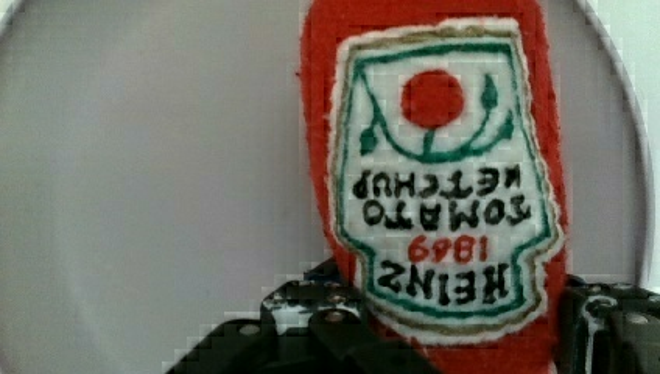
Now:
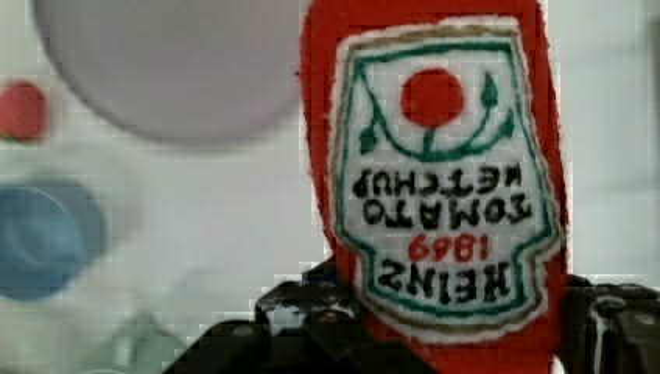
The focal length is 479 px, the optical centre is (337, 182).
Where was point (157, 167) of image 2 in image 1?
out of view
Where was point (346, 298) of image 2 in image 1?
on the gripper
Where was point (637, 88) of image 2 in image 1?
out of view
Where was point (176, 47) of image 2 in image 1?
out of view
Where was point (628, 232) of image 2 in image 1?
out of view
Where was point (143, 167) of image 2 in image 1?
out of view
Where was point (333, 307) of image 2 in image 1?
on the gripper
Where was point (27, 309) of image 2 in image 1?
out of view
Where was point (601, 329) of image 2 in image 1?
on the gripper
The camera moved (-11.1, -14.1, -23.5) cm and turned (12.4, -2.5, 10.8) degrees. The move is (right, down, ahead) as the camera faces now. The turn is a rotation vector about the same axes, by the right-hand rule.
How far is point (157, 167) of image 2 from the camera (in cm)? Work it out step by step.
Match in image 1: out of view, so can't triangulate
Depth ≈ 43.5 cm
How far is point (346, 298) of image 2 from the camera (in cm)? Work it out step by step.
Match in image 1: it moves with the camera, so can't triangulate
Depth ≈ 12.1 cm
